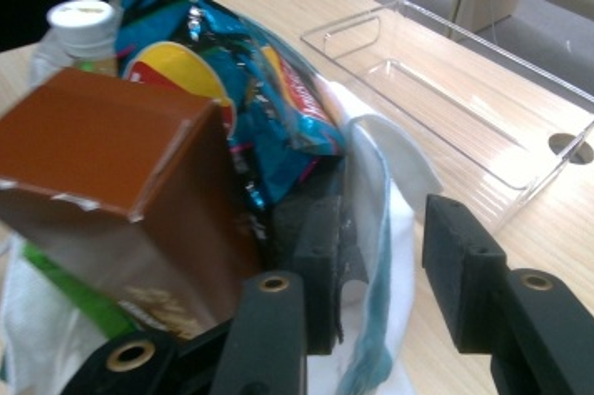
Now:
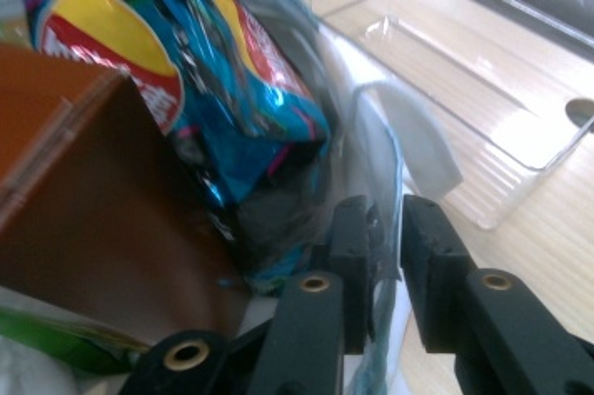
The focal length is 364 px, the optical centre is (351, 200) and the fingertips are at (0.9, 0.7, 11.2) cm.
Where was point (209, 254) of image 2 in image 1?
[237, 254]
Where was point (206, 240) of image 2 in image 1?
[241, 240]
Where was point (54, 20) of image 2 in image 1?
[139, 67]
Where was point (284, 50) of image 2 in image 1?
[310, 89]
